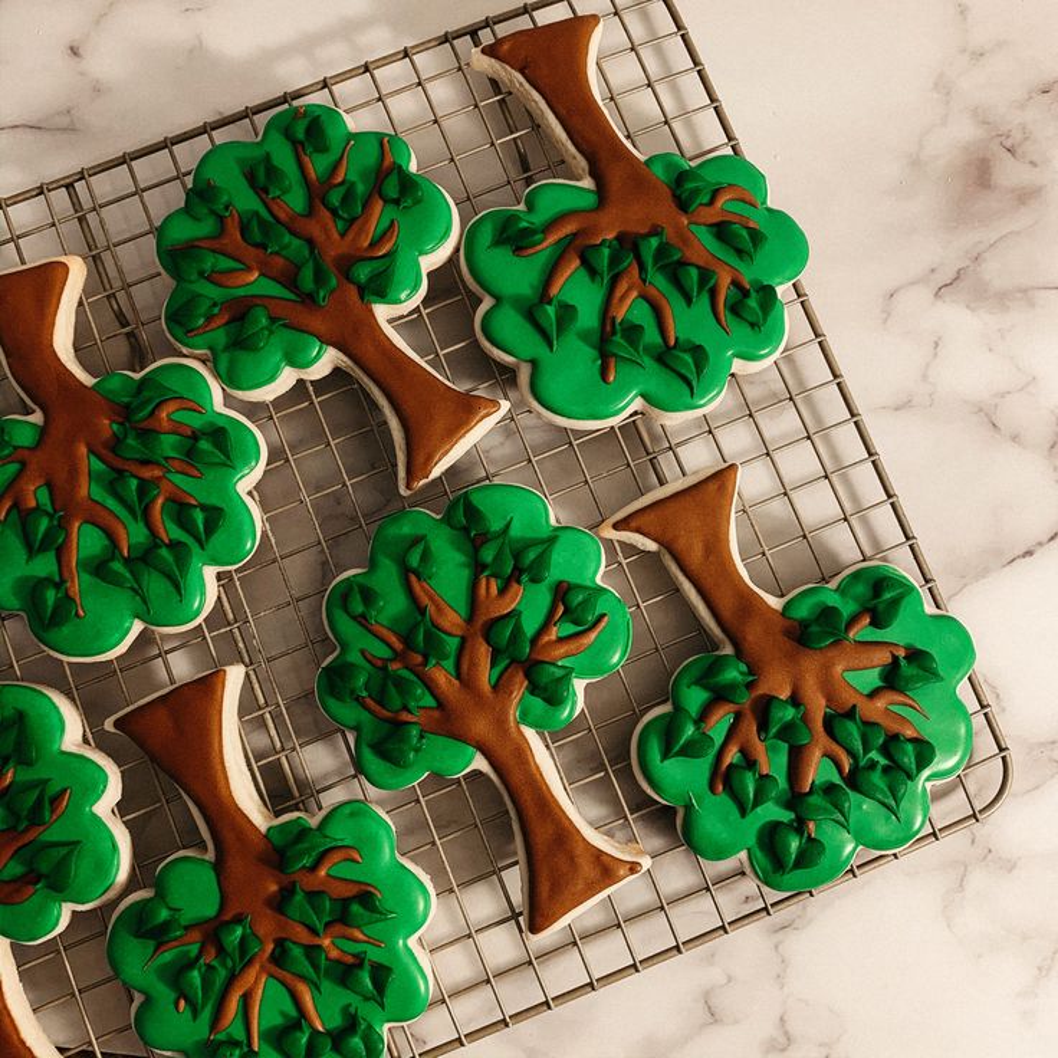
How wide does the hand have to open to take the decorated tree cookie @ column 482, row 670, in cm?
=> 7.2 centimeters
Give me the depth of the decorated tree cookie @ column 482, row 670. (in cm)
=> 39.3 centimeters
